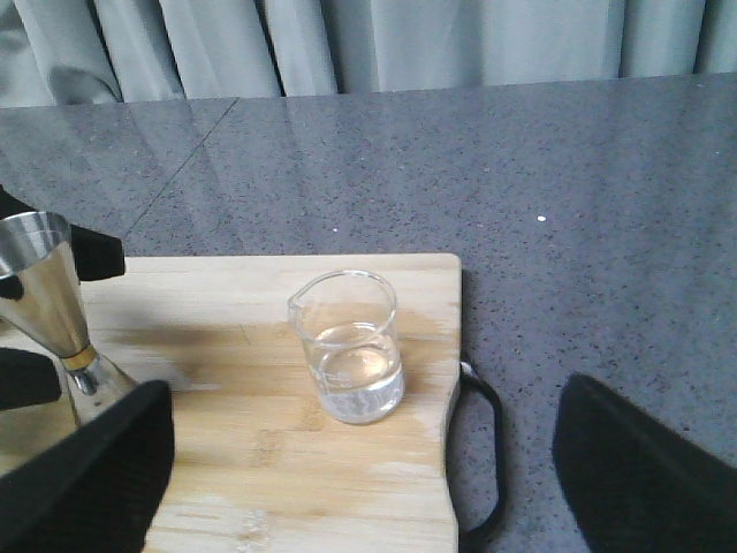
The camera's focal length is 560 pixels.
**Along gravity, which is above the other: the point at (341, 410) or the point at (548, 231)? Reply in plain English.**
The point at (341, 410) is higher.

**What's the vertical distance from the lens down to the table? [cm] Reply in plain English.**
It's 24.6 cm up.

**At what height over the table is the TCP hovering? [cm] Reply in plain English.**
The drop is 14.8 cm.

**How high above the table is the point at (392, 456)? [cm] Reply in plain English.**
It's 1.7 cm up.

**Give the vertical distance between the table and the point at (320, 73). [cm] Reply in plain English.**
It's 2.4 cm up.

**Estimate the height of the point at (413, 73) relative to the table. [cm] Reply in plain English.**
It's 1.8 cm up.

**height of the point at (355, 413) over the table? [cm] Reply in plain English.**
It's 2.7 cm up.

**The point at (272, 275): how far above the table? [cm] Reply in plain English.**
Its height is 1.7 cm.

